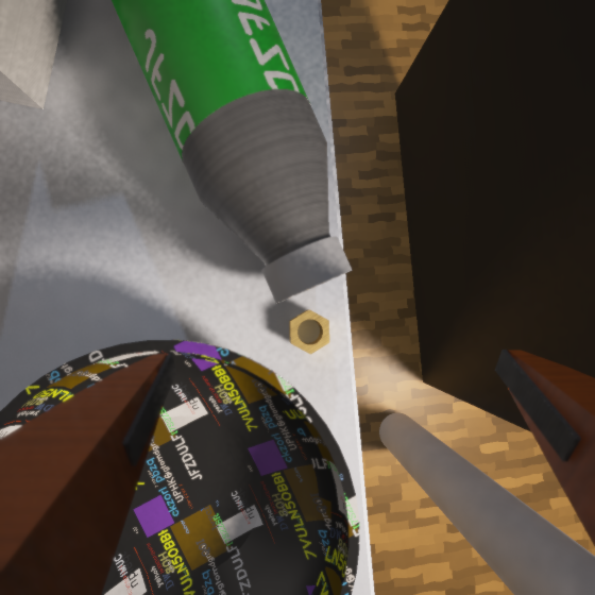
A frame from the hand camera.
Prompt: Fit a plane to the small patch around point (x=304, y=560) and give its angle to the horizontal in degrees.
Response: around 38°

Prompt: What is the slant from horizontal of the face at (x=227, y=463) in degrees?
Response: around 0°

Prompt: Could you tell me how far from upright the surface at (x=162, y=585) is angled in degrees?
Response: around 66°

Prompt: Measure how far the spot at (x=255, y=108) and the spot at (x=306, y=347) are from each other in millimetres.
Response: around 87 mm

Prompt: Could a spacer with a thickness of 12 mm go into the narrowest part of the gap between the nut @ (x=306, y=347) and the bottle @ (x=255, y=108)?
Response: no

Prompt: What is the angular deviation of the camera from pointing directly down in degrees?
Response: around 5°

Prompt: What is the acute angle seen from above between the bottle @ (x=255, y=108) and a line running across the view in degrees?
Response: around 66°

